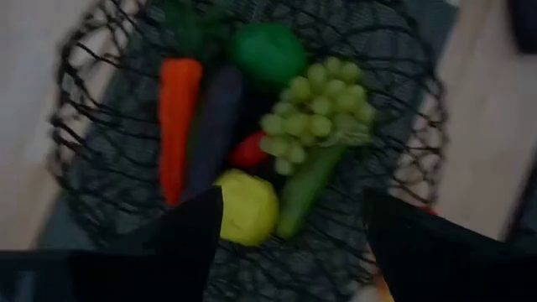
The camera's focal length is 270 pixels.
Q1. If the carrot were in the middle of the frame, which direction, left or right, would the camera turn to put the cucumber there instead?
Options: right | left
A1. right

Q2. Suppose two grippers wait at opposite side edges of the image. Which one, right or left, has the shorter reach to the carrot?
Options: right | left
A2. left

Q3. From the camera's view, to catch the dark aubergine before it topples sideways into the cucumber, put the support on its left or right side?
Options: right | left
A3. right

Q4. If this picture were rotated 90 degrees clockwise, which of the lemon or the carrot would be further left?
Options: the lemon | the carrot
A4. the lemon

